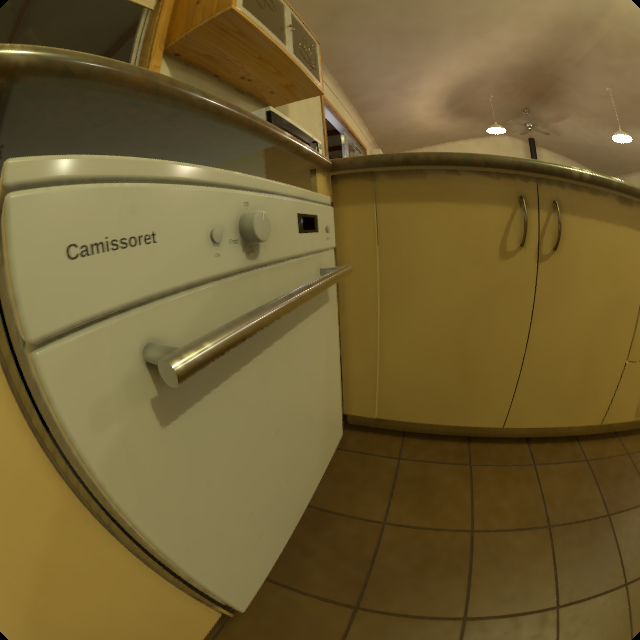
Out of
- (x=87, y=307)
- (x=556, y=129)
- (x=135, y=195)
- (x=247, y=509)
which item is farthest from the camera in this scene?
(x=556, y=129)

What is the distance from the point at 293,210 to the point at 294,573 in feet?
2.54

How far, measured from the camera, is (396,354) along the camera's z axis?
2.490ft

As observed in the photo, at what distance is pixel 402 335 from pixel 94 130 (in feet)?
2.58

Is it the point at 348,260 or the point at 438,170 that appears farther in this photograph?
the point at 348,260

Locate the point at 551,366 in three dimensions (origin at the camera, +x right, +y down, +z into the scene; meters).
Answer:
(0.686, 0.138, 0.582)

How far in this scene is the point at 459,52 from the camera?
1523 millimetres

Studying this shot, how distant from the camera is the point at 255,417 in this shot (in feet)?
1.13

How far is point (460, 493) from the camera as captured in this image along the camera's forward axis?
0.60 metres

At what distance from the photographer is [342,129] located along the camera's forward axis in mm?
2782

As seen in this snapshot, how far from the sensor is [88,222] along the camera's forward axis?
126 mm

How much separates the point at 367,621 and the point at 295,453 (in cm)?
43.7

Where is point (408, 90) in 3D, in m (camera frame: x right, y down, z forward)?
(1.127, -2.922, 2.416)

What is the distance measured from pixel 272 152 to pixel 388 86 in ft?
10.70

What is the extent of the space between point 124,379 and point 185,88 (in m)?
0.29

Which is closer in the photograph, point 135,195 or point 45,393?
point 45,393

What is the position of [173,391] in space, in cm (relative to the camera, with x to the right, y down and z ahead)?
(-13.4, 6.5, 21.6)

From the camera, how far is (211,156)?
391 millimetres

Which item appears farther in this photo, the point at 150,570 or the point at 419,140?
the point at 419,140

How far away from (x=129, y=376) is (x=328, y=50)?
9.294 feet

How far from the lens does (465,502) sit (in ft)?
1.85

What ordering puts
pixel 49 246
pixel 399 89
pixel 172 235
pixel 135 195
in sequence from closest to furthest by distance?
pixel 49 246 < pixel 135 195 < pixel 172 235 < pixel 399 89

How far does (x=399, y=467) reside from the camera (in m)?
0.75
